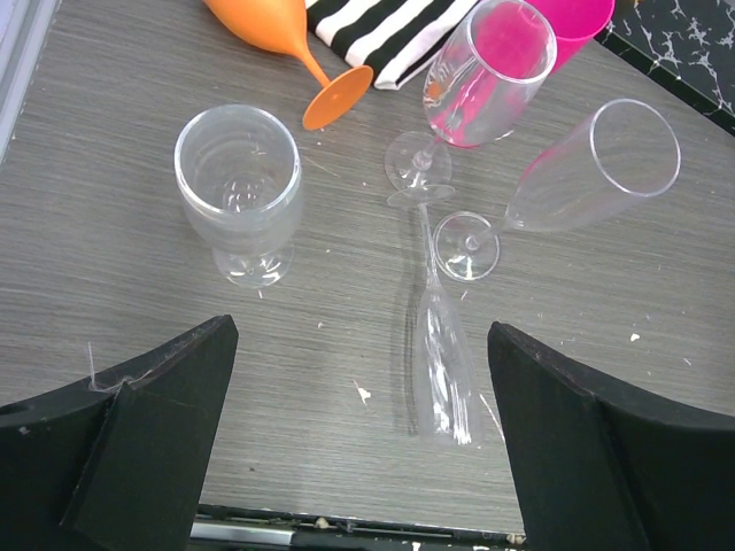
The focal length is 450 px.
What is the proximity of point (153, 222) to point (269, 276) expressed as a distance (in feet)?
0.346

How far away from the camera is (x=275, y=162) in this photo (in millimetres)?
240

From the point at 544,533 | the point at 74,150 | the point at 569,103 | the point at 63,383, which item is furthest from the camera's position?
the point at 569,103

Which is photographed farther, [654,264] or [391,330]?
[654,264]

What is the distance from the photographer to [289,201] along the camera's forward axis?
0.222 m

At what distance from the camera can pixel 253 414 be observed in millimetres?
362

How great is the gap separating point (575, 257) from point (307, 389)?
0.292 metres

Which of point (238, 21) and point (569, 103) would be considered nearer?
point (238, 21)

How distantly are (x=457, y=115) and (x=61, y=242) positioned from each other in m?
0.319

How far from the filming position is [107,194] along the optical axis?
36.9 cm

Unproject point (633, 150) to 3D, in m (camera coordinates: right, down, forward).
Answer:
(0.150, -0.072, 0.251)

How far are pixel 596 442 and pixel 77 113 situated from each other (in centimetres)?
44.5

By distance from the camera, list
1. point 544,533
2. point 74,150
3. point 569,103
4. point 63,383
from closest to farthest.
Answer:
point 544,533 < point 63,383 < point 74,150 < point 569,103

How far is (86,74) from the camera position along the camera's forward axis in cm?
38.3

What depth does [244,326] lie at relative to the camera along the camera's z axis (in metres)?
0.372

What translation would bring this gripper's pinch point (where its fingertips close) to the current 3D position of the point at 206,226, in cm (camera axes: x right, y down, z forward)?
(-8.0, -4.3, 7.8)

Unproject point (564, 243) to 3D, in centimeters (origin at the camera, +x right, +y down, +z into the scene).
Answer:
(19.6, -3.4, 44.8)

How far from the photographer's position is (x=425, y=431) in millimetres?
387

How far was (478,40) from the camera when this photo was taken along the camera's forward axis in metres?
0.284

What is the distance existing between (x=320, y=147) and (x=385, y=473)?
292 mm

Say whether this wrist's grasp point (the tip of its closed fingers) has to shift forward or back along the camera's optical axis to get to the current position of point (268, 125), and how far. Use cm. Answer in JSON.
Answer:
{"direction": "forward", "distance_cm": 7.4}

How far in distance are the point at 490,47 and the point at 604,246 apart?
10.13 inches

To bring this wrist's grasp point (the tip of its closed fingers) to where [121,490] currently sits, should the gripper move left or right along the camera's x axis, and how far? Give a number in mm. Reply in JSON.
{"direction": "left", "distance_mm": 42}

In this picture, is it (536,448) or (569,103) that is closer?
(536,448)

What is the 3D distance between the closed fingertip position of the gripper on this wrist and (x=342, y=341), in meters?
0.241

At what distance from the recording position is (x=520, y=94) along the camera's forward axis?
0.265 meters

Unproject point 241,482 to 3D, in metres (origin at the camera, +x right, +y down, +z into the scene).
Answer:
(-0.099, 0.161, 0.351)
